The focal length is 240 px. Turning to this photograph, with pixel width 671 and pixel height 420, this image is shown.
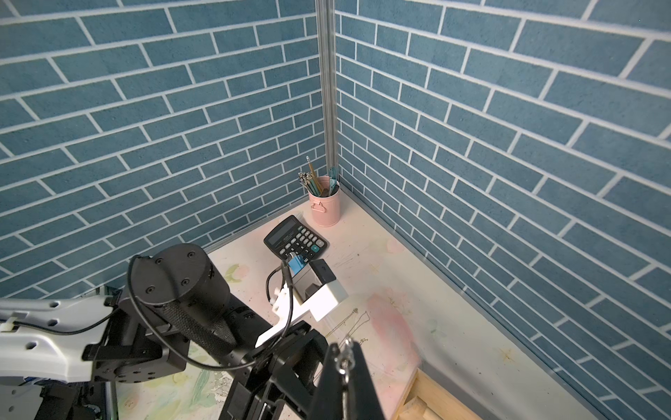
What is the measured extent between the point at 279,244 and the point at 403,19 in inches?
21.72

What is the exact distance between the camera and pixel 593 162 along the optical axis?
12.33 inches

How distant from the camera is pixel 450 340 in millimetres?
529

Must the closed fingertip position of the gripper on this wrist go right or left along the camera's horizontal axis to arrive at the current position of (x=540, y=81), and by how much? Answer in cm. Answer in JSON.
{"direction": "right", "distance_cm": 27.5}

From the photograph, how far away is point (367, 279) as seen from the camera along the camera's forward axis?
2.053 feet

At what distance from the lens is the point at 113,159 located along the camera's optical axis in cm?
48.3

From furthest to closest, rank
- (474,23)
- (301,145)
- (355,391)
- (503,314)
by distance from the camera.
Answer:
(301,145), (503,314), (474,23), (355,391)

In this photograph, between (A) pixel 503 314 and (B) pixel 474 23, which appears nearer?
(B) pixel 474 23

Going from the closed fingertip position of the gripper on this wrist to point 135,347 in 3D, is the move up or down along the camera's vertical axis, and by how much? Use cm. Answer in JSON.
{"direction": "down", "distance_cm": 6.6}

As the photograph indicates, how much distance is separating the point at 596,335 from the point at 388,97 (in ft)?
1.866

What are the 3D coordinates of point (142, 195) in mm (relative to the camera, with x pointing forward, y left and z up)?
(554, 462, 48)

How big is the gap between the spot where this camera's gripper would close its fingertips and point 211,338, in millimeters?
203

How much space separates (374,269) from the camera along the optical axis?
2.113 feet

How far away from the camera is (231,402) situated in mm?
232

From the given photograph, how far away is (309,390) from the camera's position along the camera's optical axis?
21.9cm

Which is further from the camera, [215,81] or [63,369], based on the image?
[215,81]

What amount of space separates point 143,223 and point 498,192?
80.2 cm

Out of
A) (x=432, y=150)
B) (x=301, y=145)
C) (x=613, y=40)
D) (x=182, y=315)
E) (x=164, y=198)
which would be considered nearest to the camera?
(x=182, y=315)

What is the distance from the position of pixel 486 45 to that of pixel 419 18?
130 mm

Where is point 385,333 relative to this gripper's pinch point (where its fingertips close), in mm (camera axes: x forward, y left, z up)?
(444, -107, -195)

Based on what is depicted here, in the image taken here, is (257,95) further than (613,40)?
Yes

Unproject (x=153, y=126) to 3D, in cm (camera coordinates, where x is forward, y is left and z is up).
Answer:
(49.2, 38.8, 17.8)

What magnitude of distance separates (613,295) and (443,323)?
0.941 ft

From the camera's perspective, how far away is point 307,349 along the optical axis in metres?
0.234

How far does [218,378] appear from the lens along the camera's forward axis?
482 mm

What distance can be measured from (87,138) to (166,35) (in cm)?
23.3

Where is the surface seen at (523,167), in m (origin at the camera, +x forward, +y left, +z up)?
(0.382, -0.300, 0.076)
